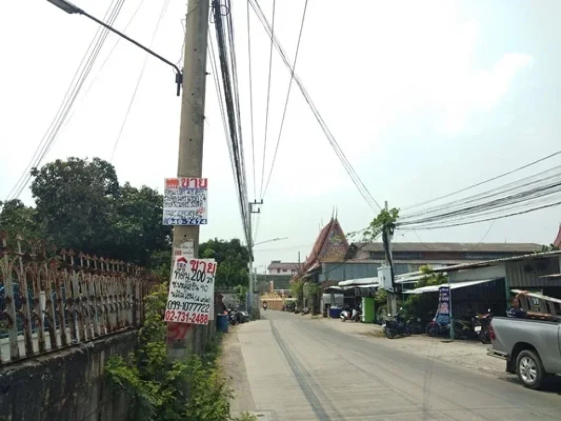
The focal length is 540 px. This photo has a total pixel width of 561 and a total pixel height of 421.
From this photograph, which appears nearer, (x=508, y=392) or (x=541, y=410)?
(x=541, y=410)

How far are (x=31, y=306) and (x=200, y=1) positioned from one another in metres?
3.96

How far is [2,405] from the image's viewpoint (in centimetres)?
324

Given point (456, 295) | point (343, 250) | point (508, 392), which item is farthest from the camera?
point (343, 250)

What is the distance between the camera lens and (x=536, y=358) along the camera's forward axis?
1037 cm

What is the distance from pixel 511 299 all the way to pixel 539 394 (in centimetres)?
1238

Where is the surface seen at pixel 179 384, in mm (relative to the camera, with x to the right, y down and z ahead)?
(-1100, 1902, 5945)

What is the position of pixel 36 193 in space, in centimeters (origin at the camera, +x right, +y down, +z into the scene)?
(-939, -67, 2097)

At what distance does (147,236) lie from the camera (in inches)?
947

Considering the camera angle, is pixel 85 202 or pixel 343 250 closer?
pixel 85 202

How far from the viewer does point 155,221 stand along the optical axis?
24453 millimetres

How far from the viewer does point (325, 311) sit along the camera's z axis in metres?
52.7

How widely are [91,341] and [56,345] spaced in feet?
2.76

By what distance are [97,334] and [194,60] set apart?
326 centimetres

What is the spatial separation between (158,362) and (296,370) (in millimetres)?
8070

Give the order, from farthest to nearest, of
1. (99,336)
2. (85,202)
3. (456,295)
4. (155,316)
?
(456,295) → (85,202) → (155,316) → (99,336)

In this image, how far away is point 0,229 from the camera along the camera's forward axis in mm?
3676

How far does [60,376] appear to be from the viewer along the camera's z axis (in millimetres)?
4203

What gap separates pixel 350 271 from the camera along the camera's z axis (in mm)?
56469

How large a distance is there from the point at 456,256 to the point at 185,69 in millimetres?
56436

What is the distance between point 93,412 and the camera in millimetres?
5012

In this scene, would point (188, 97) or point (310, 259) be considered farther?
point (310, 259)

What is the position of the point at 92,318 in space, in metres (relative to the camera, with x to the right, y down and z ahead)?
(-1.94, 1.11, 5.60)
